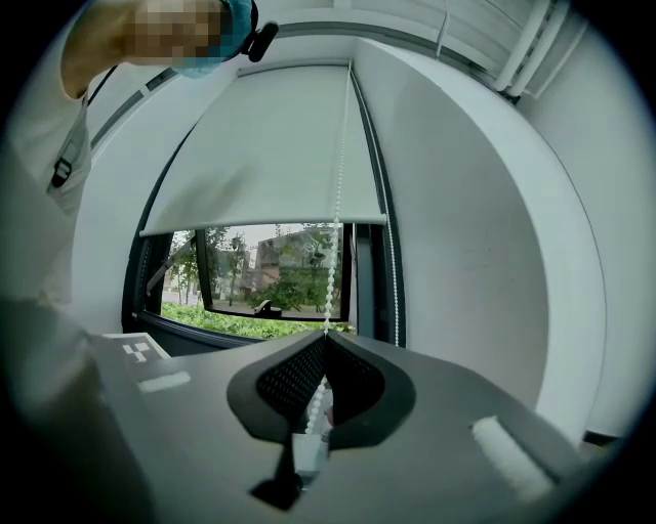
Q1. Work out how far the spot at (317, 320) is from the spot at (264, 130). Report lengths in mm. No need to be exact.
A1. 718

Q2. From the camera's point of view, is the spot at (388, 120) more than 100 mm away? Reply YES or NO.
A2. YES

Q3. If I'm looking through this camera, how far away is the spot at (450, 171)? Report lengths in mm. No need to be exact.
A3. 141

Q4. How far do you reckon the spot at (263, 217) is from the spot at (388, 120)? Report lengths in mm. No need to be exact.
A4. 382

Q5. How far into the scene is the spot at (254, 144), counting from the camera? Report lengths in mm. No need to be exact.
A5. 357

